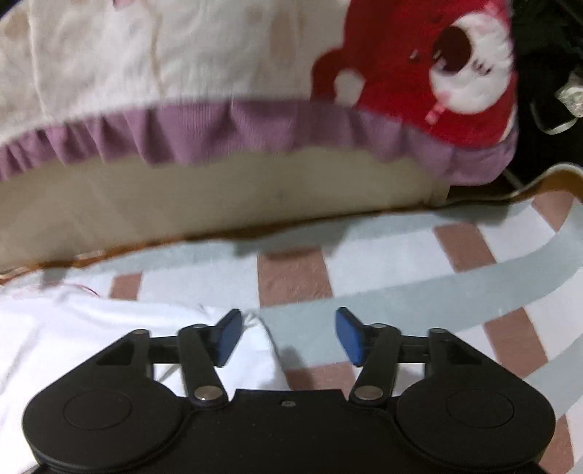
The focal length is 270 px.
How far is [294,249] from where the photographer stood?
294 mm

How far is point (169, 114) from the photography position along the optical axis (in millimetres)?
166

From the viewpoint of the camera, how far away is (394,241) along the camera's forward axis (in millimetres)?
284

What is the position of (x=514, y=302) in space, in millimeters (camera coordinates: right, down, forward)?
(235, 51, 206)

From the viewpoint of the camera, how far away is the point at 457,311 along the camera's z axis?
0.216 metres

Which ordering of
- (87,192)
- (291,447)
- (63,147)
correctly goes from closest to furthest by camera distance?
(291,447), (63,147), (87,192)

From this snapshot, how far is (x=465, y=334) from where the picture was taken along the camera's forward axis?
0.654 feet

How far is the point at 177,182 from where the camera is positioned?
27.1 centimetres

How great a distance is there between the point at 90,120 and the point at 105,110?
28 millimetres

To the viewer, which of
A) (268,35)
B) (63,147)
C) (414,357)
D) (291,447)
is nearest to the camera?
(291,447)

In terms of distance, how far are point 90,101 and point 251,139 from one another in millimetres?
161

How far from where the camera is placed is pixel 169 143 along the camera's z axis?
181mm

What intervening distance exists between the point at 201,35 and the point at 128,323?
0.267 metres

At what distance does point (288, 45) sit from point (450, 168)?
18.9cm

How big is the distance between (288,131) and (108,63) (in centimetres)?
16.7

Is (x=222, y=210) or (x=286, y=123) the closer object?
(x=286, y=123)

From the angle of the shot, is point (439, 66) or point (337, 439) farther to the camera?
point (439, 66)

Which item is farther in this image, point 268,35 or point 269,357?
point 269,357

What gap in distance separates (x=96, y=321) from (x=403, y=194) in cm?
38.7

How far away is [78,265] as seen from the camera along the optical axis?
316 mm

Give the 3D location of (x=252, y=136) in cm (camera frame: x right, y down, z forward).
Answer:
(-2.4, -8.1, 18.0)

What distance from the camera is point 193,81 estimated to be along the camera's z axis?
0.509 ft

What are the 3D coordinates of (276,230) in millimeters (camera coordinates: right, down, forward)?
(-13, -26, 317)
